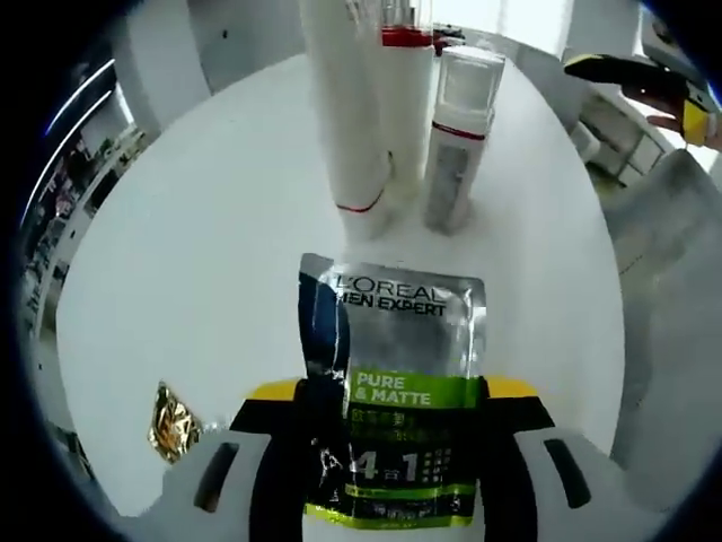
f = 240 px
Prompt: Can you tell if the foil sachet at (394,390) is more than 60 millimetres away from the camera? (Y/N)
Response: Y

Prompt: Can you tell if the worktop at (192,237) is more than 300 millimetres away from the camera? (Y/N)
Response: N

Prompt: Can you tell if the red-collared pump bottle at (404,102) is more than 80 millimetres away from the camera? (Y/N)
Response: Y

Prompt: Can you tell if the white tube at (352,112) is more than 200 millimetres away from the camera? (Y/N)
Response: N

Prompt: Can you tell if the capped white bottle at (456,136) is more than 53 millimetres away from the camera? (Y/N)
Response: Y

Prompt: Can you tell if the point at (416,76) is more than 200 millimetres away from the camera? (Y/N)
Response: N

